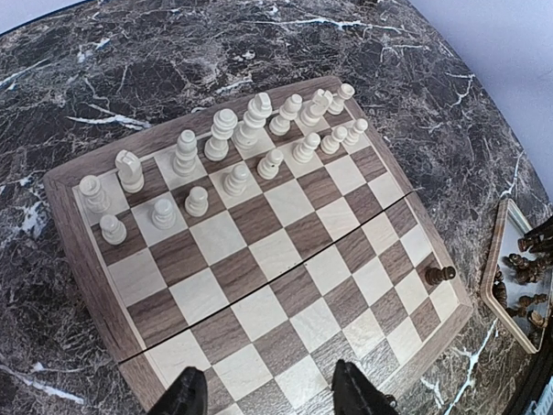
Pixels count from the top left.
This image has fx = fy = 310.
**What distance is point [423, 266] from the camera at? Report lengths in mm.**
261 mm

**From where the camera is, is point [429, 170] the more distant one compared to point [48, 88]?**
yes

**Tell me how far into the scene point [376, 101] sits, measured from the camera. Report lengths in mm.**
352 mm

**Camera-to-point [395, 258] range? Report lengths in mm.**
253 mm

**I'd like the distance from the camera to point [280, 36]. Report lengths in mm.**
339 mm

**What's the distance from my viewpoint to point [427, 233]? Report lengths in mm.**
274 mm

